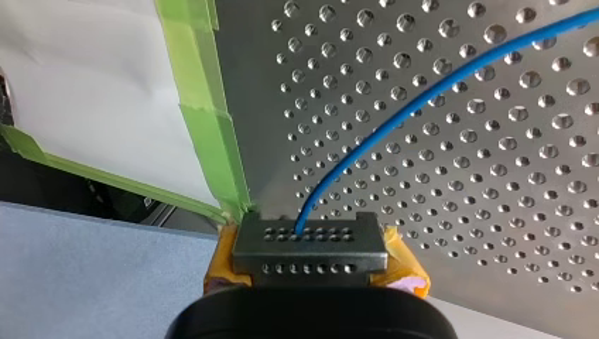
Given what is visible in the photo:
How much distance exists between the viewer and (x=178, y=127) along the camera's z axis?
0.346 meters

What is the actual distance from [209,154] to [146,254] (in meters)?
0.175

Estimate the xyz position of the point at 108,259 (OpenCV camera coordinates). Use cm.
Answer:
(-21.9, 8.8, 48.3)

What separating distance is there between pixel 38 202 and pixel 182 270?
0.411 m

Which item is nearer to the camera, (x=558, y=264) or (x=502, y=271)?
(x=558, y=264)

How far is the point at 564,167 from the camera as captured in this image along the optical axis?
0.754 feet

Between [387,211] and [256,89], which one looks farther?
[387,211]

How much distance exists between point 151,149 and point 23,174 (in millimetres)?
416

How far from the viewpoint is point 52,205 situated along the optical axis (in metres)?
0.756

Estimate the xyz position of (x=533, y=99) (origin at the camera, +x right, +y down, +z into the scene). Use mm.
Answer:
(113, -40, 208)

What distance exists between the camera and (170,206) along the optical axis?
1.010 m

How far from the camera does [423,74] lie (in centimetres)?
22.3

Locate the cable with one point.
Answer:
(396, 117)

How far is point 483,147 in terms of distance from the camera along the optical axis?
0.239m

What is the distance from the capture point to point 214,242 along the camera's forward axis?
0.424 meters

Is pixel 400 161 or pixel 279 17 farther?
pixel 400 161

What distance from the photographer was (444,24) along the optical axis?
0.201 metres

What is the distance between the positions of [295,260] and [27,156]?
20.80 inches
